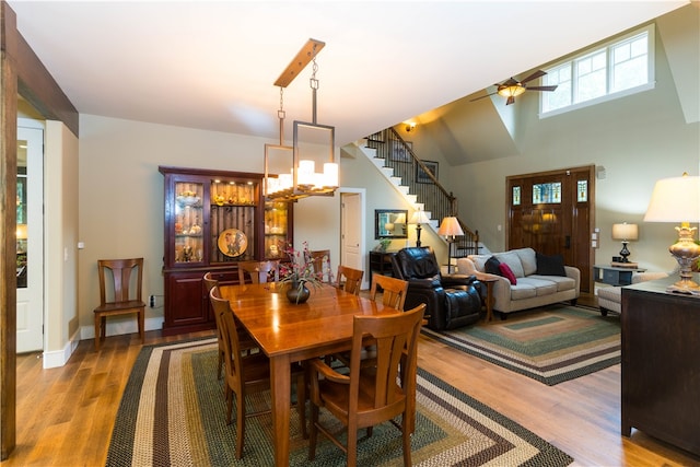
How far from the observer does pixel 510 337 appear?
3.99 m

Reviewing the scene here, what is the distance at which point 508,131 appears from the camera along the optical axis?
7211 mm

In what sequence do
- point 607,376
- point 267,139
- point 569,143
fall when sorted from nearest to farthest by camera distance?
point 607,376 → point 267,139 → point 569,143

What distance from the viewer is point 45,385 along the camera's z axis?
9.25ft

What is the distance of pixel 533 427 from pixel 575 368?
131 cm

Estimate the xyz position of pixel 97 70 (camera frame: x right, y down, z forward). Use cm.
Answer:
(-215, -139, 283)

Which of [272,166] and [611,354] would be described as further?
[272,166]

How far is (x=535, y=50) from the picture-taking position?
8.21 feet

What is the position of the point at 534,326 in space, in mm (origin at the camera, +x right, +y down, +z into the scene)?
(2457, 1239, 4418)

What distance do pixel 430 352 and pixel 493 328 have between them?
1276mm

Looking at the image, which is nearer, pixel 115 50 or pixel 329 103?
pixel 115 50

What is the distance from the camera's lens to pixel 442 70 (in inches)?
111

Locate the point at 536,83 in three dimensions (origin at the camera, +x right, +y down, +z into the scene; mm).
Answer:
(3880, -3118, 6895)

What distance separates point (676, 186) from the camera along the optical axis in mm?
2082

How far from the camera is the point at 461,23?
7.04 ft

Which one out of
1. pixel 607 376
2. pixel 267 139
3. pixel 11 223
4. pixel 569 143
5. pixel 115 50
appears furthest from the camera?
pixel 569 143

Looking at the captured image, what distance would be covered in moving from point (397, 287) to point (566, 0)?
2.04m

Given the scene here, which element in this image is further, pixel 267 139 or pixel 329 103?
pixel 267 139

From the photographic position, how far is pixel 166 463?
190cm

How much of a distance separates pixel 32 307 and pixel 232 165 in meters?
2.73

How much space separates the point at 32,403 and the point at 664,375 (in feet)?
14.4

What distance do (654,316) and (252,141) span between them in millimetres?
4764

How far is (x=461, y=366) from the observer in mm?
3203
